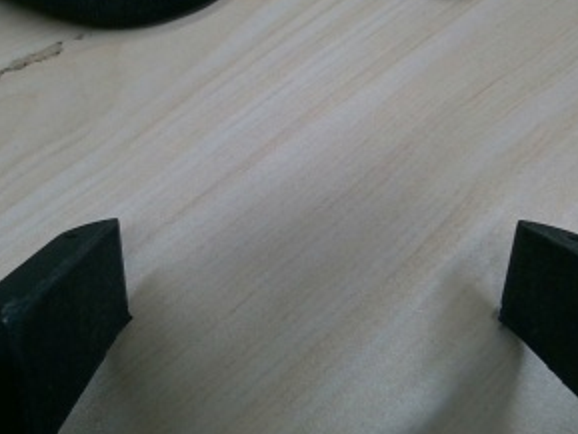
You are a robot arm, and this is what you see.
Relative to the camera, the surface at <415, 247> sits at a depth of 10.9 centimetres.
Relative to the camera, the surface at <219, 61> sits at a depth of 13.5 centimetres.
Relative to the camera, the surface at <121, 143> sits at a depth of 12.1 centimetres.
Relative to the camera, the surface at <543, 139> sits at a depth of 12.5 centimetres.
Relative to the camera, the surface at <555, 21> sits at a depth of 14.6 centimetres.
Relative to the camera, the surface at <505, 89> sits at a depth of 13.2 centimetres.
